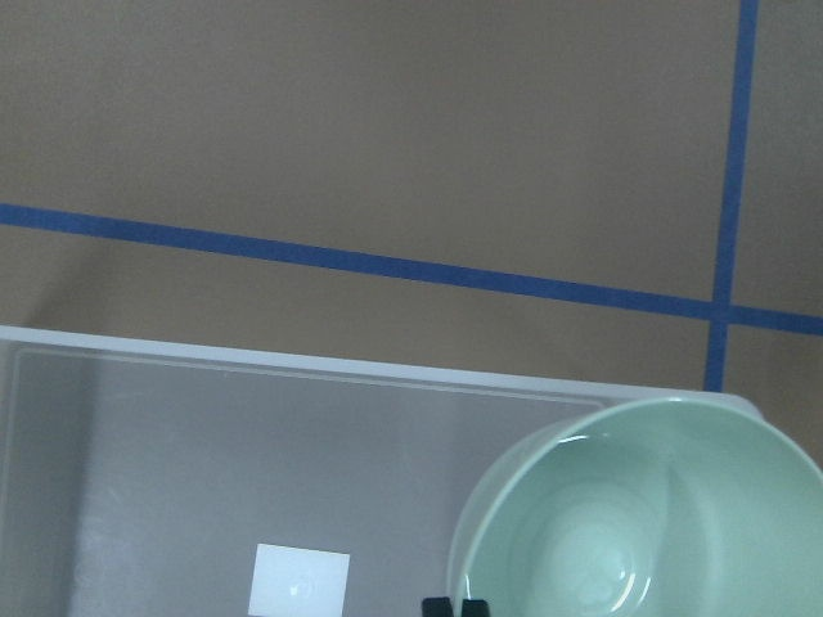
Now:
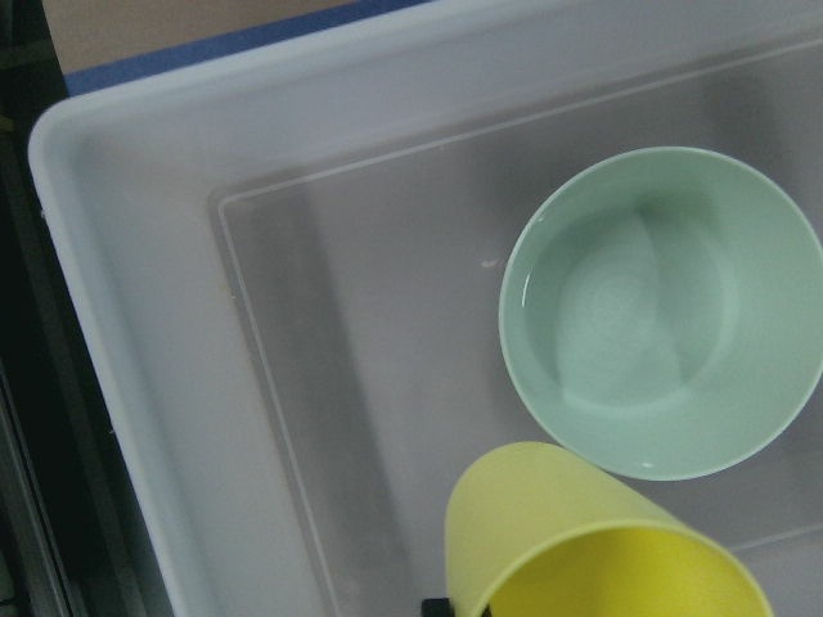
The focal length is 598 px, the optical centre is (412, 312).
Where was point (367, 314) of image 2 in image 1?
[108, 491]
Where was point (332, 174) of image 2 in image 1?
[126, 362]
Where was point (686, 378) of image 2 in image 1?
out of view
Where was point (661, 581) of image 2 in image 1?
out of view
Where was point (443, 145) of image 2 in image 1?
[229, 373]
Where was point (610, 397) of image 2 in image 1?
out of view
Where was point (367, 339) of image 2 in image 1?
[99, 513]
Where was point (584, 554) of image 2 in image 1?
out of view
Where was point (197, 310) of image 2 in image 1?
out of view
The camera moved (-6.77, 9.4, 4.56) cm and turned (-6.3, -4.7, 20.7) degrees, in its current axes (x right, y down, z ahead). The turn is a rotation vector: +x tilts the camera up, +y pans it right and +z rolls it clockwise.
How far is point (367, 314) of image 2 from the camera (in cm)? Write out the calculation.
Match in image 1: (108, 491)
Lens distortion: small
Without the rotation = (108, 491) rotated by (6.3, 4.7, -20.7) degrees = (240, 498)
Parallax in y = 498 - 314 = 184 px
Pixels from centre = 498 - 312 = 186 px
Depth = (focal length × move down - pixels from centre × move ahead) / parallax = (598 × 9.4 - 186 × 4.56) / 184 = (5621.2 - 848.16) / 184 = 4773.04 / 184 = 25.9 cm
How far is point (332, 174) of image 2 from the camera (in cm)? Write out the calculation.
Match in image 1: (126, 362)
Lens distortion: small
Without the rotation = (126, 362) rotated by (6.3, 4.7, -20.7) degrees = (209, 382)
Parallax in y = 382 - 174 = 208 px
Pixels from centre = 382 - 312 = 70 px
Depth = (focal length × move down - pixels from centre × move ahead) / parallax = (598 × 9.4 - 70 × 4.56) / 208 = (5621.2 - 319.2) / 208 = 5302 / 208 = 25.5 cm
